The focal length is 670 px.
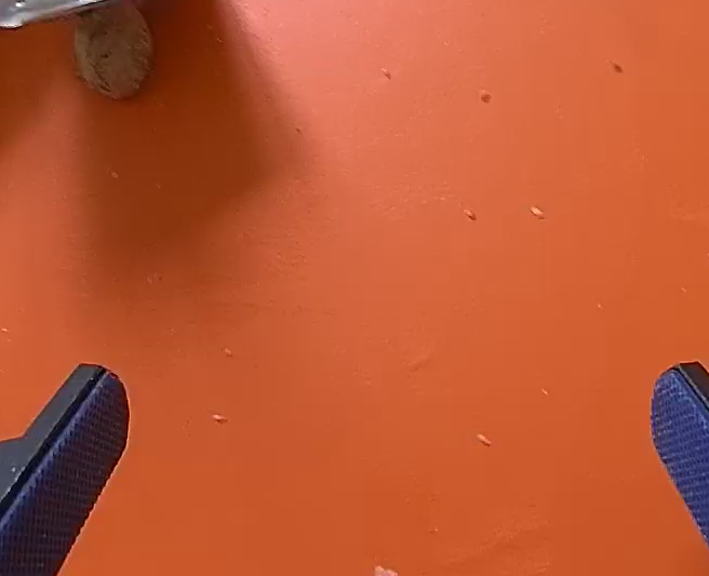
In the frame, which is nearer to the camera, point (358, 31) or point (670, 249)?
point (670, 249)

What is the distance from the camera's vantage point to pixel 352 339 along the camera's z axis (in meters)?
0.151

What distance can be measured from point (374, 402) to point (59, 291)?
90 mm

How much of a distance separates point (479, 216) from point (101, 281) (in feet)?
0.322

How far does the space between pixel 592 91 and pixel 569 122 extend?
0.43 inches

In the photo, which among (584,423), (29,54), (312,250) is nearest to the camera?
(584,423)

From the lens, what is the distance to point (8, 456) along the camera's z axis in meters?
0.086

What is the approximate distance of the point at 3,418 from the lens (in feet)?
0.541

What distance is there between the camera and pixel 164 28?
7.15 inches

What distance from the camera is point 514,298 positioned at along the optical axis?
0.475 ft

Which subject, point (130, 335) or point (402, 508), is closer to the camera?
point (402, 508)

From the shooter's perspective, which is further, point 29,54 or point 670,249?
point 29,54

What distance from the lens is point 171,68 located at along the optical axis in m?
0.177

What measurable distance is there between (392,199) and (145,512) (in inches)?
3.85

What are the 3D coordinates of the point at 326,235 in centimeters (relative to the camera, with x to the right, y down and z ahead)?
(-0.7, -1.2, 15.7)

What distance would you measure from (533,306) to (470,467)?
0.038 m

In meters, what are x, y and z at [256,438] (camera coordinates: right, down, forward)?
(-0.022, 0.035, 0.150)

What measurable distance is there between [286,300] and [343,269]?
0.050 ft

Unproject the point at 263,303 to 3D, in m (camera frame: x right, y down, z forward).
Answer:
(-0.022, 0.004, 0.157)

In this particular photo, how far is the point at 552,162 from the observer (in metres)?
0.149

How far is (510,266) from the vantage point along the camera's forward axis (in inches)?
5.77

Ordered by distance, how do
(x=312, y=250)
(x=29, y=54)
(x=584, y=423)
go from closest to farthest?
(x=584, y=423)
(x=312, y=250)
(x=29, y=54)

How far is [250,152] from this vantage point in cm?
16.6
